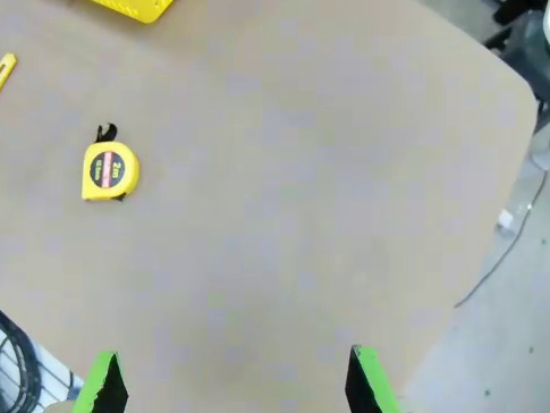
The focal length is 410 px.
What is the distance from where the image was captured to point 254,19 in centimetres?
45.4

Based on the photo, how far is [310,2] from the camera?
45.0 cm

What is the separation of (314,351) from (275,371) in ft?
0.154

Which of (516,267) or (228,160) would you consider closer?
(228,160)

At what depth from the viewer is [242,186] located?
43.5cm

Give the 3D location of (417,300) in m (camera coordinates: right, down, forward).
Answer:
(0.148, 0.094, 0.401)

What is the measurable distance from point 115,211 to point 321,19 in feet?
1.067

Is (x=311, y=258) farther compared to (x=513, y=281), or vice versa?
(x=513, y=281)

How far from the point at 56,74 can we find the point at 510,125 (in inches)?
22.21

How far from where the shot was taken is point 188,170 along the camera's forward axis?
0.444m

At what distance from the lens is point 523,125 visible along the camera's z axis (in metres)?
0.407

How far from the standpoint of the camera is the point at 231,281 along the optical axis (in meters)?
0.425

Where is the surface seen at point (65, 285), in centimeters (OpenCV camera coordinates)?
(-25.0, 9.3, 44.4)

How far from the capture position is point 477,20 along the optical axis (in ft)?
4.631

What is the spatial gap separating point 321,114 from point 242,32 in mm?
137

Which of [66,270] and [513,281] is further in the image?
[513,281]

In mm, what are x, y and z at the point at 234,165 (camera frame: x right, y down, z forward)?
(-43, -45, 439)

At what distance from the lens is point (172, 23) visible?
466 mm

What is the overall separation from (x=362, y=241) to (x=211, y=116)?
0.211 metres

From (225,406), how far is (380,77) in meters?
0.395

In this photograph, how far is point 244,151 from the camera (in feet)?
1.442
